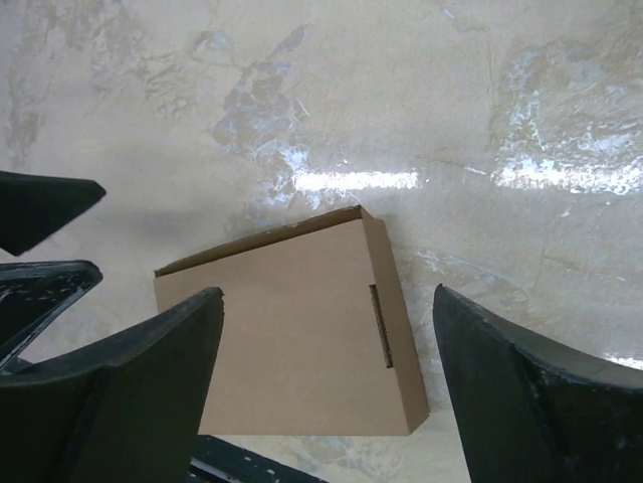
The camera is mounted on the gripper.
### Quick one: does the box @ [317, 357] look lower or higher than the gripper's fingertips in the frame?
lower

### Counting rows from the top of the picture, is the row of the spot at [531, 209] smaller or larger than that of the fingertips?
smaller

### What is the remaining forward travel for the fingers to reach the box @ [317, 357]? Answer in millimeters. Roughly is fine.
27 millimeters

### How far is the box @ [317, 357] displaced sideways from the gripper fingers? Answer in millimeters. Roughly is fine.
6 millimeters left

